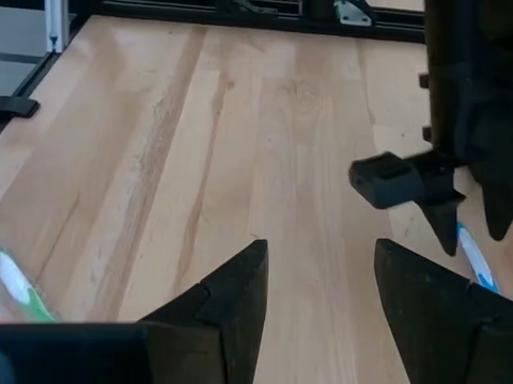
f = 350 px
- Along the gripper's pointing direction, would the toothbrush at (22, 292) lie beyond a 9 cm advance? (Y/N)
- Y
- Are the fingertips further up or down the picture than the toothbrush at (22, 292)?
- up
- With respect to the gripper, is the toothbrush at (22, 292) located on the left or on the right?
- left
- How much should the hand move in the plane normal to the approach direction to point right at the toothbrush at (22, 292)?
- 22.0 cm to the left; 11.4 cm down
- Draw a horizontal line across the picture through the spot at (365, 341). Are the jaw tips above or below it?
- above
